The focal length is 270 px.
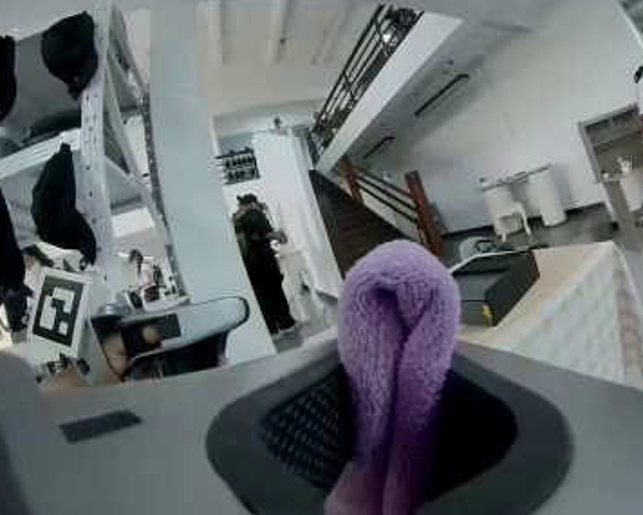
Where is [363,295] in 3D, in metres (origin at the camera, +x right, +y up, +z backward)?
(0.011, -0.010, -0.073)

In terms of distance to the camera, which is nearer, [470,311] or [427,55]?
[470,311]

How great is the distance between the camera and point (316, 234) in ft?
10.443

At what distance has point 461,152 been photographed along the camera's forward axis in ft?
11.782

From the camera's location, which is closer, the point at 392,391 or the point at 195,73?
the point at 392,391

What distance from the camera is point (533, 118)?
2.382 m

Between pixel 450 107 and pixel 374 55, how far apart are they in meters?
1.442

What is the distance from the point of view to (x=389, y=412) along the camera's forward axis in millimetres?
81

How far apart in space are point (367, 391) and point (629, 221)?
3003 millimetres

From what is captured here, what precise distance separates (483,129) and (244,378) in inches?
164.35

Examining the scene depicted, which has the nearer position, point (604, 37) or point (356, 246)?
point (604, 37)

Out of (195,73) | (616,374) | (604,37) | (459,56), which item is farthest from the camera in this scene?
(459,56)

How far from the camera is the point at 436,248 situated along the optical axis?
347.7 cm

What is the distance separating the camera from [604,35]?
3.970 feet

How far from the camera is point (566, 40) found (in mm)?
1594

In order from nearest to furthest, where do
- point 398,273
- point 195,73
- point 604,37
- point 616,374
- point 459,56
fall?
point 398,273, point 616,374, point 195,73, point 604,37, point 459,56

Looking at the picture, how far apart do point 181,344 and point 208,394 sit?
0.569 ft

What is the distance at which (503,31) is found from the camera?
82.76 inches

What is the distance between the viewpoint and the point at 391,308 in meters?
0.073

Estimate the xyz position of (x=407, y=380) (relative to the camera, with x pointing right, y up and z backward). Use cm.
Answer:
(2.3, -3.7, -7.6)

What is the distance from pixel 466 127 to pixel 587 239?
2.390 m

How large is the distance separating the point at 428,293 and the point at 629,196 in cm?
308.8

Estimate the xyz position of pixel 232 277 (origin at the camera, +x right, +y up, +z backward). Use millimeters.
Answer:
(-335, -78, -1060)
